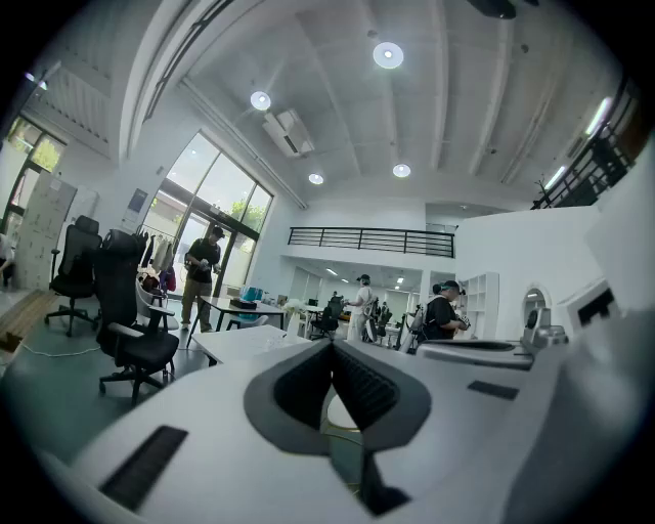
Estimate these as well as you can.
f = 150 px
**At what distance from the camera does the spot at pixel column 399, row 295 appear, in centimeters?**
735.1 cm

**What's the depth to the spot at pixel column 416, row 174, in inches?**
186.5 in

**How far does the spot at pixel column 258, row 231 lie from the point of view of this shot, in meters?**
5.323 m

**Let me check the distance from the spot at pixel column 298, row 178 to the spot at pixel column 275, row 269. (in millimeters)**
3930 mm

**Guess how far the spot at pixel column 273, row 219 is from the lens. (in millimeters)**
5543 mm

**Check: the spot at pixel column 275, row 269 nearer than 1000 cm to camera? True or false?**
True

